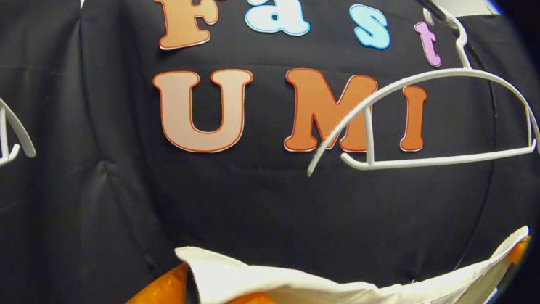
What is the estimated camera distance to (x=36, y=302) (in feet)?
0.785

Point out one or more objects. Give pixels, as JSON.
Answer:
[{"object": "cream garment", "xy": [353, 301]}]

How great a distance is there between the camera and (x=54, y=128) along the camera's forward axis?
0.453 m

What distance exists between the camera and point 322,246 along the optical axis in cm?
89.7

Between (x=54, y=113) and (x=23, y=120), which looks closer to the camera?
(x=23, y=120)

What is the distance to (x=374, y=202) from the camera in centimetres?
85.5

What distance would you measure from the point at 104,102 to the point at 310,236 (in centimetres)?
96.8

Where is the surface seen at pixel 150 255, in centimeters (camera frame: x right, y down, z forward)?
(-48.4, 51.8, 81.6)

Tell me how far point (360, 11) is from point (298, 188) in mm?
801

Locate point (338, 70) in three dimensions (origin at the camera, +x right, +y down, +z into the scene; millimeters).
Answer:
(252, -308, 732)

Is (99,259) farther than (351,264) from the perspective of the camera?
No

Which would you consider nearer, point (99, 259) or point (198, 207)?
point (99, 259)

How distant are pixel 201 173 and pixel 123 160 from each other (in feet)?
0.970

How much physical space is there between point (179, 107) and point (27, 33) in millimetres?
611

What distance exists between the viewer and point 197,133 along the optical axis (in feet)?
2.406

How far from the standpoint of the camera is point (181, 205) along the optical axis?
31.48 inches

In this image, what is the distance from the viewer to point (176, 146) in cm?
74.1

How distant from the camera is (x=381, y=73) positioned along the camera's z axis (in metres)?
0.747
